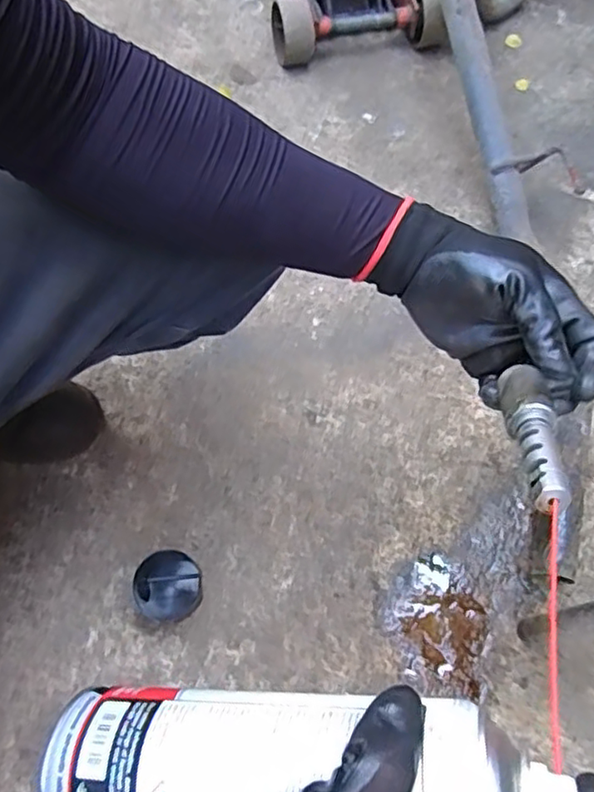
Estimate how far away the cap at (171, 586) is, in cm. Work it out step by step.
Opposite edges: (167, 549), (167, 623)
True span ≈ 7.4 cm
Span in pixels = 623 − 549 = 74 px
Focal length ≈ 610 px
Depth = focal length × true span ÷ span in pixels = 610 × 7.4 ÷ 74 = 61.0 cm
